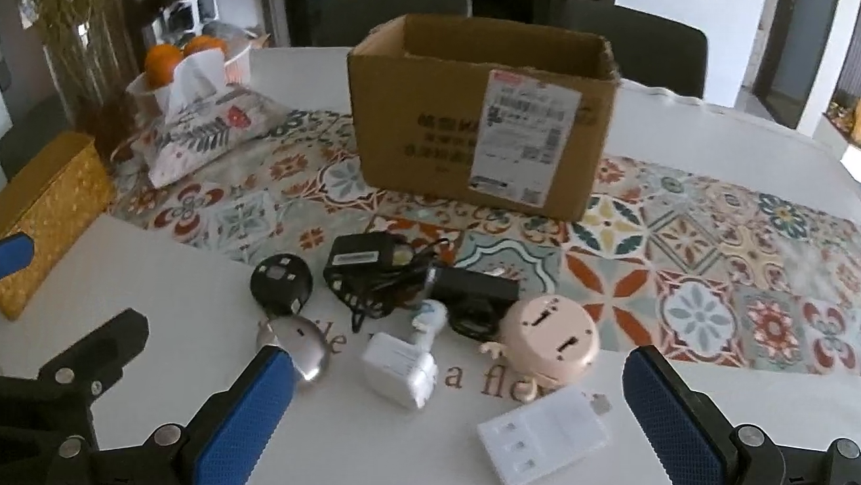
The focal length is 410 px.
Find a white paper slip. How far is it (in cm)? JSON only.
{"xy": [526, 115], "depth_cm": 31.9}
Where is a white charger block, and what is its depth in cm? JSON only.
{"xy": [399, 370], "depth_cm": 23.2}
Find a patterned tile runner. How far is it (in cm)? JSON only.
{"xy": [705, 269], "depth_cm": 35.2}
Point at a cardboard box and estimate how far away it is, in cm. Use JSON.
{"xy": [471, 109], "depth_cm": 32.8}
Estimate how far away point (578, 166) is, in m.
0.341
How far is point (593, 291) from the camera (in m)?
0.334
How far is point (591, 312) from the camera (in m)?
0.319
